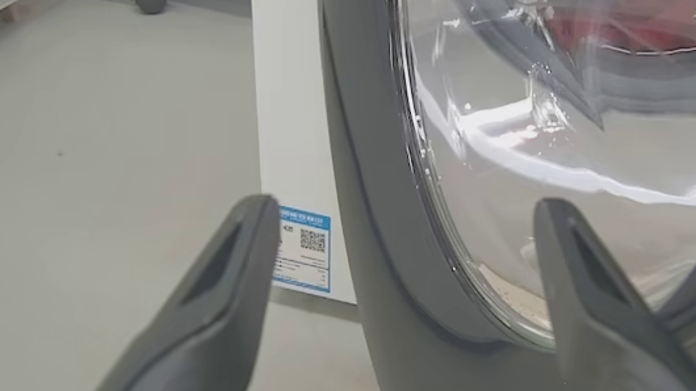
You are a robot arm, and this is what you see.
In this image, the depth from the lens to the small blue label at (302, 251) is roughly six hundred seventeen millimetres.
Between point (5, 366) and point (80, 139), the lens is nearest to point (5, 366).
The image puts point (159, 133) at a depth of nine hundred eighteen millimetres.
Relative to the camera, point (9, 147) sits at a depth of eight hundred seventy-four millimetres.
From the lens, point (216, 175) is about eight hundred forty-nine millimetres away.
